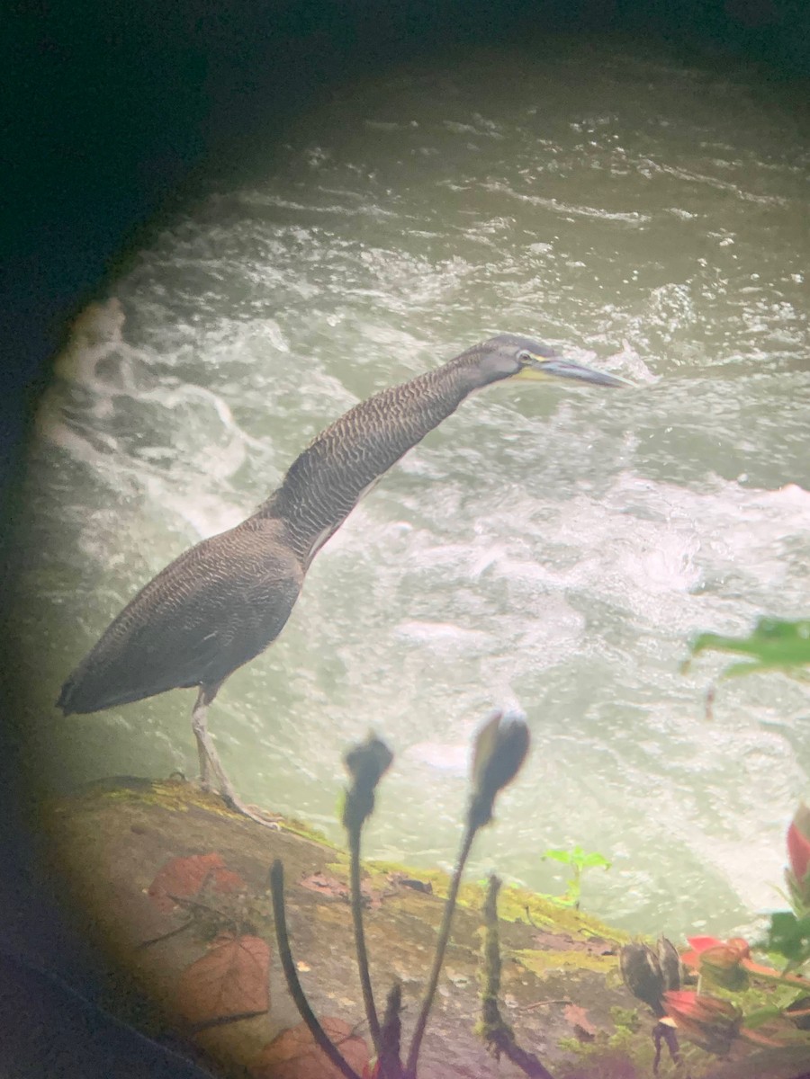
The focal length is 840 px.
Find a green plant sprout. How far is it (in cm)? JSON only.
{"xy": [576, 869], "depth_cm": 76.6}
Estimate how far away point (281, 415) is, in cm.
84.0
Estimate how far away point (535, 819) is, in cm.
79.0
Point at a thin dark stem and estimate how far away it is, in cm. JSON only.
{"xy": [362, 940], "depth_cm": 66.9}
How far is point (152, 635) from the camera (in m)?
0.766
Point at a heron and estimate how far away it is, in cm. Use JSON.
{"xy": [281, 549], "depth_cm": 78.9}
